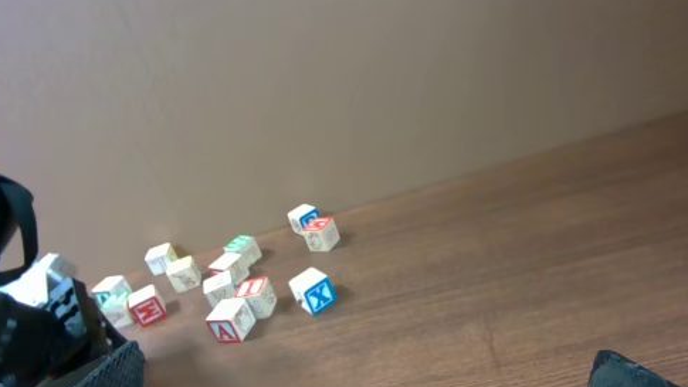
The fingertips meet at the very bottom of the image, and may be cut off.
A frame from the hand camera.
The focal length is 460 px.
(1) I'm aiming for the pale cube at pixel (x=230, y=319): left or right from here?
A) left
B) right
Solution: A
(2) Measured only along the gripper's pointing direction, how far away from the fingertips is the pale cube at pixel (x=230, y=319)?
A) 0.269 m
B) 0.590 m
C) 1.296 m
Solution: A
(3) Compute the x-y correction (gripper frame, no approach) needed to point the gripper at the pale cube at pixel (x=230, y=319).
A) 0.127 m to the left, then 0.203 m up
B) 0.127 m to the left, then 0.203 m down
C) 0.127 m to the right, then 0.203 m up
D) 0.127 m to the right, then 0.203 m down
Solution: B
